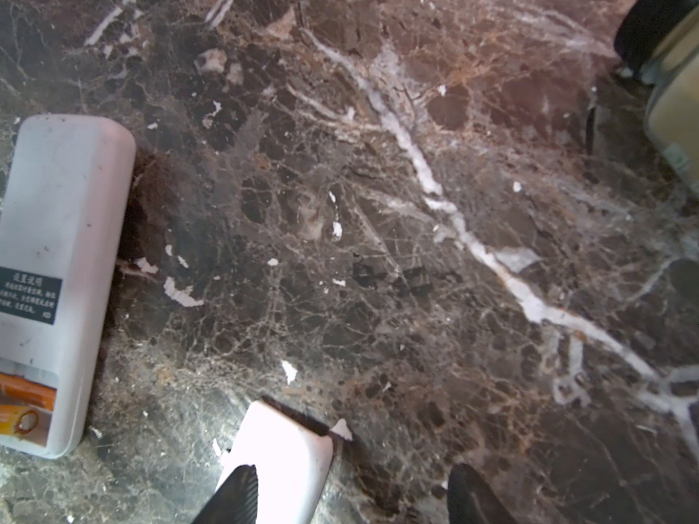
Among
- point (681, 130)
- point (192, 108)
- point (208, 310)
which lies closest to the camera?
point (681, 130)

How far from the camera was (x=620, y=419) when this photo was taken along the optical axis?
4.09 inches

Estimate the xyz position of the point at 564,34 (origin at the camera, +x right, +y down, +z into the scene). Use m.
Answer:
(0.080, -0.078, 0.133)

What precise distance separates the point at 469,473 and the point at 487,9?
155 millimetres

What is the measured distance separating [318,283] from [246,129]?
0.242 feet

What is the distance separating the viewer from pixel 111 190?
0.148 metres

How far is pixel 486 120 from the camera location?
13.3 cm

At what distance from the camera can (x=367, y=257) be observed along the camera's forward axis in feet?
0.434

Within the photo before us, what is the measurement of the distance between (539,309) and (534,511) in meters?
0.060

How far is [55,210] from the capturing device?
0.487 ft

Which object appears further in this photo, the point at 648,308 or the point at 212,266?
the point at 212,266

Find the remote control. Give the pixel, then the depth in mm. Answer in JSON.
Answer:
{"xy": [57, 246], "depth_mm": 144}

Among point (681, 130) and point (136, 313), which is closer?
point (681, 130)

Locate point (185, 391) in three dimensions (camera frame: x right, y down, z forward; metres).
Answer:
(-0.067, 0.050, 0.138)

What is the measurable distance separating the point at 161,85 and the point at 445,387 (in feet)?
0.595

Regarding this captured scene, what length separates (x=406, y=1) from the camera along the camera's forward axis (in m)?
0.151

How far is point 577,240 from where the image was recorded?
118mm

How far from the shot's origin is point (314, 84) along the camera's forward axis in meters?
0.153
